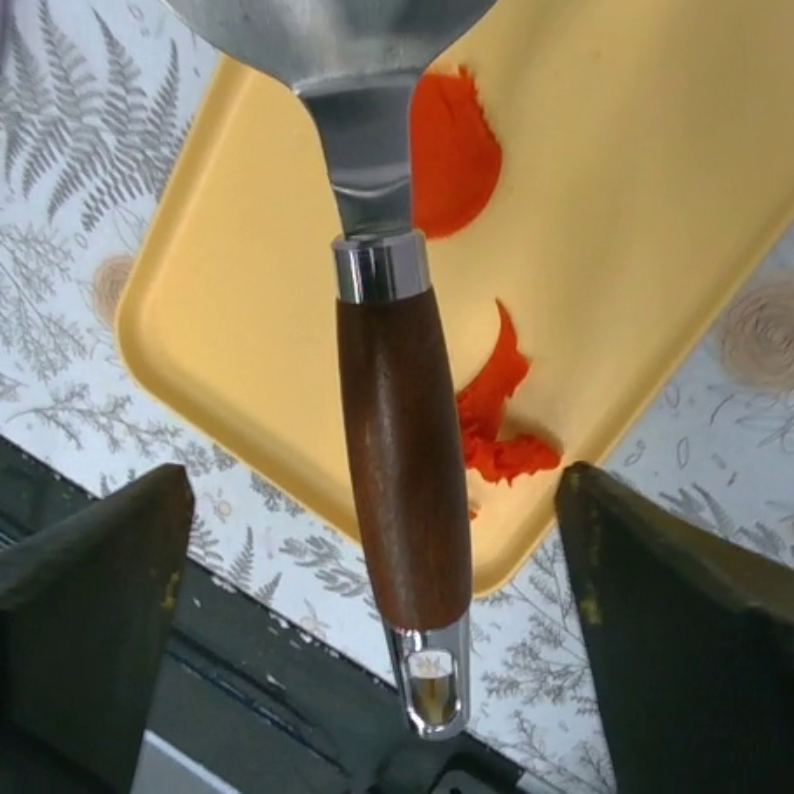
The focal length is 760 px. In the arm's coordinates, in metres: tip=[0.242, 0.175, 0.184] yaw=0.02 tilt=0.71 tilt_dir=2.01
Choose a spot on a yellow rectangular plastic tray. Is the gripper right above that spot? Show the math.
Yellow rectangular plastic tray: at (686, 74)
Spot straight below the gripper: (381, 468)
Error right in the picture ≈ 0.056 m
Error up in the picture ≈ 0.097 m
Picture right, in the arm's axes = (cos(yaw), sin(yaw)) = (cos(0.02), sin(0.02)) = (1.000, 0.020)
Picture up, in the arm's axes = (-sin(yaw), cos(yaw)) = (-0.020, 1.000)
Move = error right × picture right + error up × picture up = 0.056 × (1.000, 0.020) + 0.097 × (-0.020, 1.000) = (0.054, 0.098) m
Goal = tip + move = (0.242, 0.175) + (0.054, 0.098) = (0.296, 0.273) m
Length of the move = √(0.054² + 0.098²) = 0.112 m
Lined up (within 0.02 m)? 0.112 ≥ 0.02, so no
